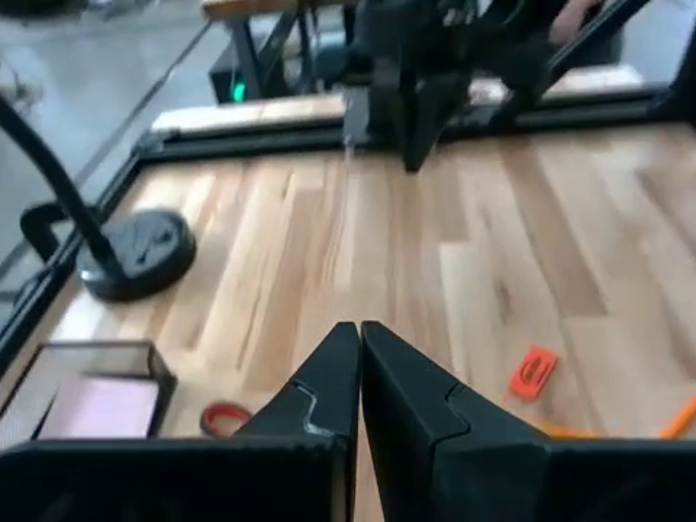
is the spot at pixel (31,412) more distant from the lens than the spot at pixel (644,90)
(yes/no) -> No
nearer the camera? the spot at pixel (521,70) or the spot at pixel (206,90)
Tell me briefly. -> The spot at pixel (521,70).
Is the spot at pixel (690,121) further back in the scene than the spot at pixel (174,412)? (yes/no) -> Yes
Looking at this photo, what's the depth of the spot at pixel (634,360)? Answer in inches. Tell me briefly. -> Roughly 15 inches from the viewpoint.
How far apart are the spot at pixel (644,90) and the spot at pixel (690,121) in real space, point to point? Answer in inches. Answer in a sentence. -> My estimate is 3 inches.
